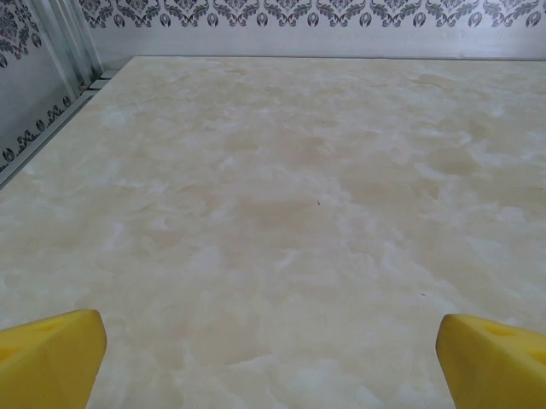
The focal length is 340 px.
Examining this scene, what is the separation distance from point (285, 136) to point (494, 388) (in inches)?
9.80

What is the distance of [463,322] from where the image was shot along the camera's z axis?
8.3cm

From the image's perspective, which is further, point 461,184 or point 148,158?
point 148,158

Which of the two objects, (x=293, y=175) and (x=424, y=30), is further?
(x=424, y=30)

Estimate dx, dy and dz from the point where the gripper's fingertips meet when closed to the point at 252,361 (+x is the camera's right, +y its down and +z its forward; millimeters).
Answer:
(-8, 41, 69)

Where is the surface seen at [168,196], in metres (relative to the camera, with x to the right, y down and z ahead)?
(-0.073, -0.008, 0.248)

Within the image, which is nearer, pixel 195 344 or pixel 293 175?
pixel 195 344

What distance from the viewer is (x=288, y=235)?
0.712 feet

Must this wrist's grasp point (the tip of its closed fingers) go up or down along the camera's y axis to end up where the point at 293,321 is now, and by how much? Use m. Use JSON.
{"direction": "down", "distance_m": 0.026}

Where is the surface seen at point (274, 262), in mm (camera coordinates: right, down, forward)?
(4, 33, 203)

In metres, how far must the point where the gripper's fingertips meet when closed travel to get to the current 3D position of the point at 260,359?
0.080

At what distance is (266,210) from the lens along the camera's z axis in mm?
234

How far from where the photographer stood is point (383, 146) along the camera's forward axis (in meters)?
0.281

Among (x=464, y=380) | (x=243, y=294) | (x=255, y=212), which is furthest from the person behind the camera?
(x=255, y=212)

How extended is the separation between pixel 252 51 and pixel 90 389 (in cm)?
41.8

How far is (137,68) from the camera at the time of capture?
415 millimetres

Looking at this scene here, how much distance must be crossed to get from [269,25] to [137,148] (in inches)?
9.05

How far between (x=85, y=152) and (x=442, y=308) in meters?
0.297

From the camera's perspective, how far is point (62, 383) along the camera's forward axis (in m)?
0.077

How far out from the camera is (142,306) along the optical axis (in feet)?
0.609

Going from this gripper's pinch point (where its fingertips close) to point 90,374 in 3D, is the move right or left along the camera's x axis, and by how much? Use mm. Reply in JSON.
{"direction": "left", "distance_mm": 48}

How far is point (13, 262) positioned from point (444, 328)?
0.242 metres

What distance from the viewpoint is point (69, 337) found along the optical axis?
8.0 centimetres

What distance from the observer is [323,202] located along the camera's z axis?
0.237m

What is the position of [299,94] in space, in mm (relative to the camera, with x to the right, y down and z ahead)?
(33, -118, 350)

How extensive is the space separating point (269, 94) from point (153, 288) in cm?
24.0

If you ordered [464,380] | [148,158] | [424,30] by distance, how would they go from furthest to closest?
[424,30], [148,158], [464,380]
